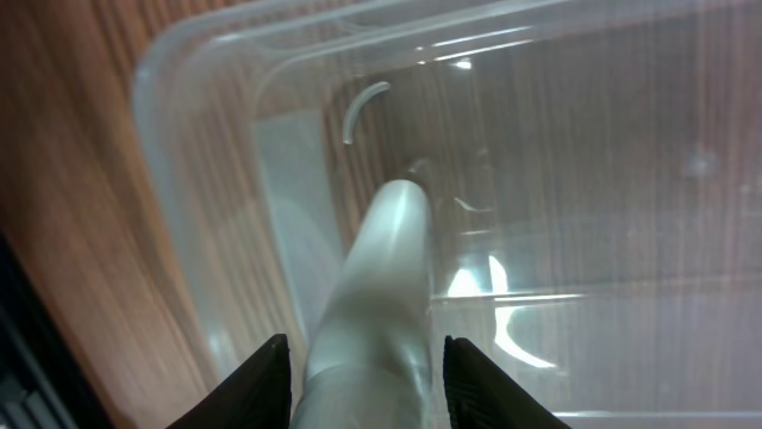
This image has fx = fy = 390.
Could you estimate how far the container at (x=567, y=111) is from the camera? -> 15.6 centimeters
Determine the left-right offset of the container from the fingertips. -> Right: 7.7 centimeters
In this wrist-cam shot, should you move up or down to point straight at the container? -> Up
